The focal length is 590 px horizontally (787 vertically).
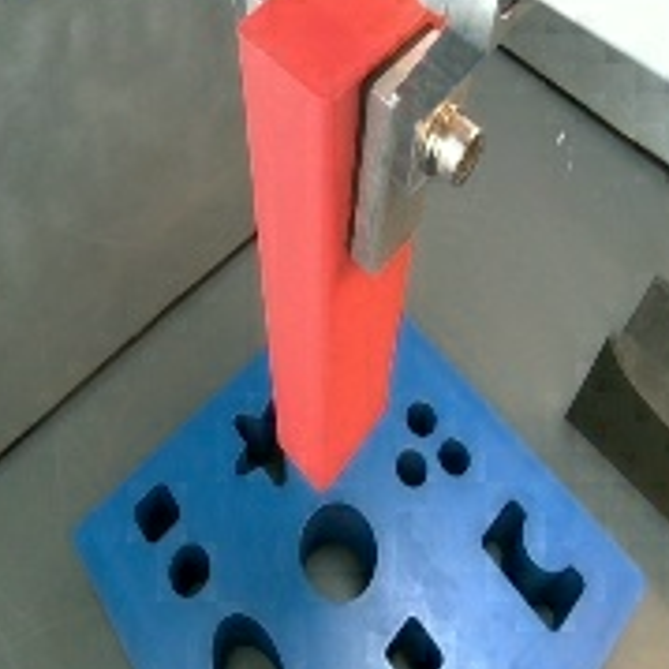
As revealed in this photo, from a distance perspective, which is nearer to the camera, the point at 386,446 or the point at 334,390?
the point at 334,390

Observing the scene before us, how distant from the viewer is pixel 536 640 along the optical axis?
31.1cm

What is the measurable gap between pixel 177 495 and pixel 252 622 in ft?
0.227

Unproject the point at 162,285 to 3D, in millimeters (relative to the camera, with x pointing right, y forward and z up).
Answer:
(-132, 443, 28)

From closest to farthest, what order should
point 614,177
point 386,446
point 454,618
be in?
point 454,618 → point 386,446 → point 614,177

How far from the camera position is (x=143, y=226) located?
1.416 ft

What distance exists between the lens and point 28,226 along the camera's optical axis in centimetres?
38.6

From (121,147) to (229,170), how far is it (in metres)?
0.087

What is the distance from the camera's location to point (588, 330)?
0.461m

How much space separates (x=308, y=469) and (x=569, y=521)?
185mm

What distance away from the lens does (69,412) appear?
0.410m

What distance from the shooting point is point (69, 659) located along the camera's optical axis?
0.340 m

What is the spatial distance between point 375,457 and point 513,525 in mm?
86

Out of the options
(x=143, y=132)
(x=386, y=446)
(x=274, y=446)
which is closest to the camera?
(x=386, y=446)

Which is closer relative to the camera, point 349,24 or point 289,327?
point 349,24

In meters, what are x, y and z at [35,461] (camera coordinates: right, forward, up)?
(-0.207, 0.393, -0.066)

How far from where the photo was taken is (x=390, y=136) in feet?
0.373

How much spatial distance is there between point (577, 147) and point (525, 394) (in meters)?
0.221

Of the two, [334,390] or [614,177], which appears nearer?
[334,390]

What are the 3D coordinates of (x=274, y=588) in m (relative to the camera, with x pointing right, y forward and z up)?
(-0.032, 0.316, -0.102)

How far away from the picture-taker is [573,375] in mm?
443

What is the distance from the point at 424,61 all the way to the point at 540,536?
0.904ft

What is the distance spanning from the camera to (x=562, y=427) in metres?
0.424
